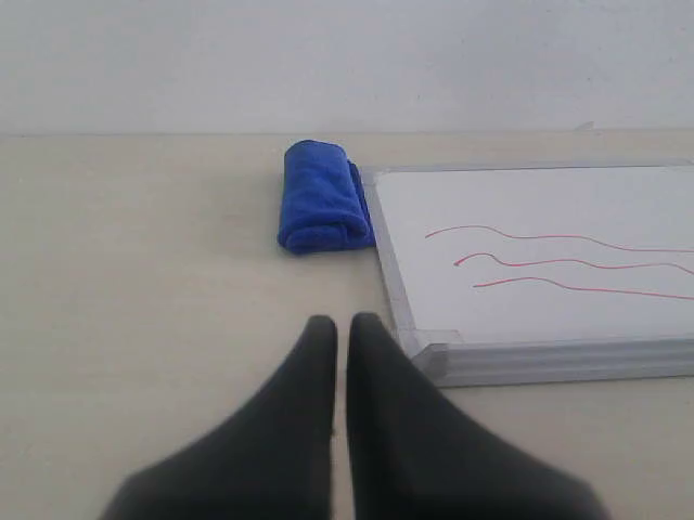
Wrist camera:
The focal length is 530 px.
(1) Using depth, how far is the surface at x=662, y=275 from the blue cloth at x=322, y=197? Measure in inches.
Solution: Estimated: 11.3 inches.
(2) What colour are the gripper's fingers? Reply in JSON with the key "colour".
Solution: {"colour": "black"}
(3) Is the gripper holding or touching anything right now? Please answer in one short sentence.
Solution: No, the gripper doesn't appear to be holding or touching anything.
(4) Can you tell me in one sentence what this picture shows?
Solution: A dark two-fingered gripper is above a pale tabletop with a folded blue cloth and a whiteboard that has three wavy red lines drawn on it.
